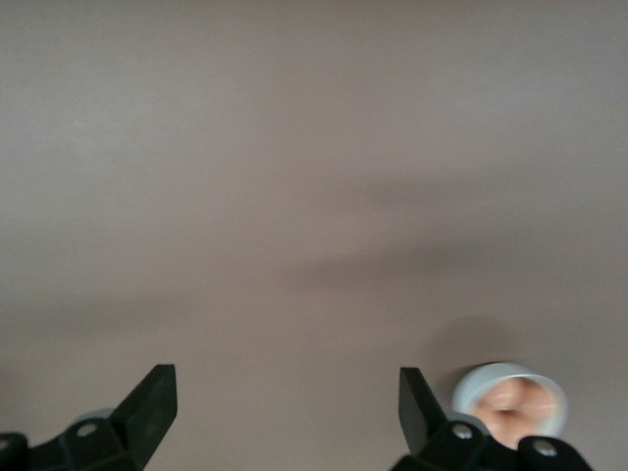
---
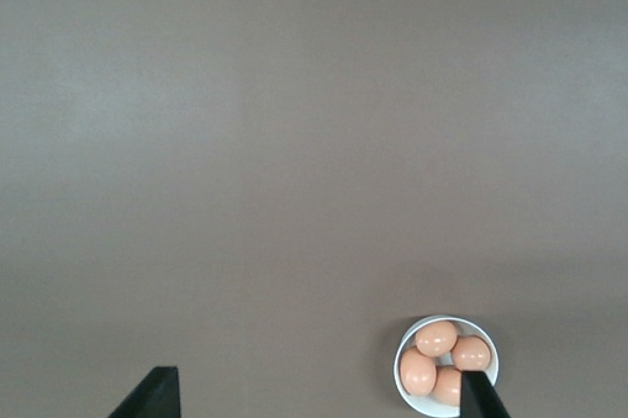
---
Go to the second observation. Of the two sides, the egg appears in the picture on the right.
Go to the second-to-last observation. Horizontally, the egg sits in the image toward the right.
